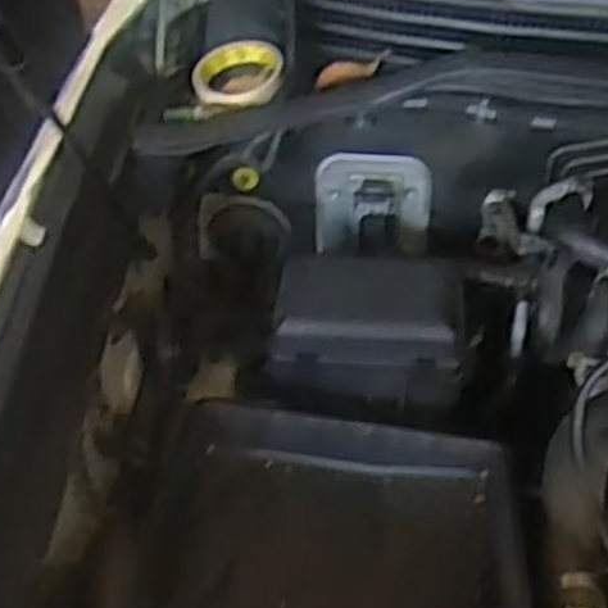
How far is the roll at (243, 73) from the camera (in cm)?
91.8
